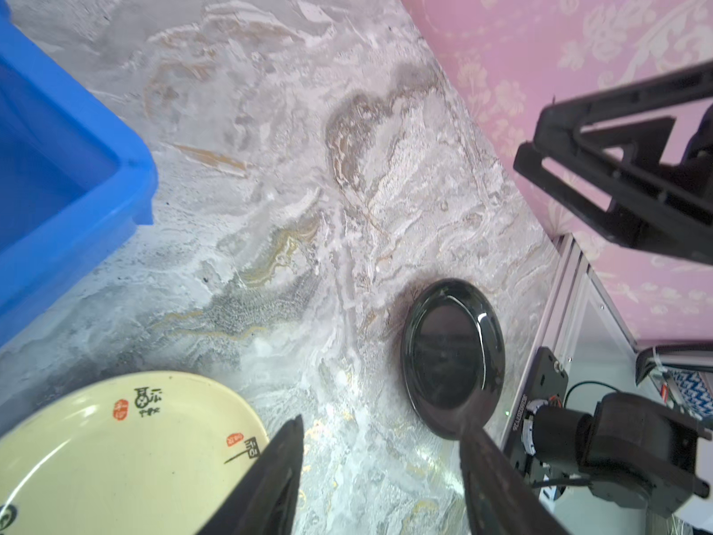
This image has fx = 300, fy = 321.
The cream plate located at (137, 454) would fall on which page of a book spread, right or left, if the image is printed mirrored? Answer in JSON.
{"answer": "right"}

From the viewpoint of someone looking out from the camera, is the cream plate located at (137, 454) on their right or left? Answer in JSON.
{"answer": "left"}

